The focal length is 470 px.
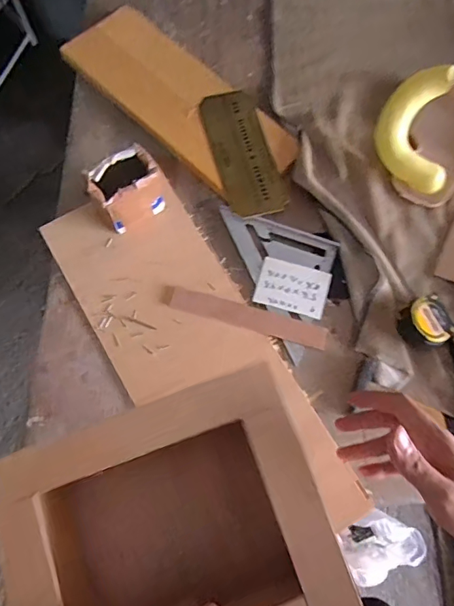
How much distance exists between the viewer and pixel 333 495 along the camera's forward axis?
1.906 feet

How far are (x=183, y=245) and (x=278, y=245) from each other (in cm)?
13.8

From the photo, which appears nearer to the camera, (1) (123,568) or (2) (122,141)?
(1) (123,568)

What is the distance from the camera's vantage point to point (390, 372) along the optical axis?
0.616m

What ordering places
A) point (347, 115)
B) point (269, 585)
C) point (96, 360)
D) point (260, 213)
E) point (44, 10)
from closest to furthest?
point (269, 585) < point (96, 360) < point (260, 213) < point (347, 115) < point (44, 10)

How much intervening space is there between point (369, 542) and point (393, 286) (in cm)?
82.4

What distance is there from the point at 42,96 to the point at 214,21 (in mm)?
1237

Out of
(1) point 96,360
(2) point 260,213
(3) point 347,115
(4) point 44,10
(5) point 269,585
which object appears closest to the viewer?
(5) point 269,585

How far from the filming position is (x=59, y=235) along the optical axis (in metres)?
0.674

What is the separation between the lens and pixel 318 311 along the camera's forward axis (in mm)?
644

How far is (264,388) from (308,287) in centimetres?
29.5

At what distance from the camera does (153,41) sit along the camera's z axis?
77.1 cm

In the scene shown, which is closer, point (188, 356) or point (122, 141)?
point (188, 356)

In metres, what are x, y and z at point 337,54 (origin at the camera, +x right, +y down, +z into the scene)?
(0.209, -0.472, 0.887)

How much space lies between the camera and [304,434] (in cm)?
60.1

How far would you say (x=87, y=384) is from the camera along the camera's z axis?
60.9 cm

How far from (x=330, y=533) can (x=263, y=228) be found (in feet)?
1.426

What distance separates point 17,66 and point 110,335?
153.0 centimetres

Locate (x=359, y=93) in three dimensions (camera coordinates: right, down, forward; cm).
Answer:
(22.2, -35.2, 78.4)

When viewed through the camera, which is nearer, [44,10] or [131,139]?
[131,139]

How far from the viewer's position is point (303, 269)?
2.183 feet

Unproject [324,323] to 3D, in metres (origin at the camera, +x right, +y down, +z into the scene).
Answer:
(0.134, 0.028, 0.645)

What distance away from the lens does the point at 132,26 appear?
78.3 centimetres
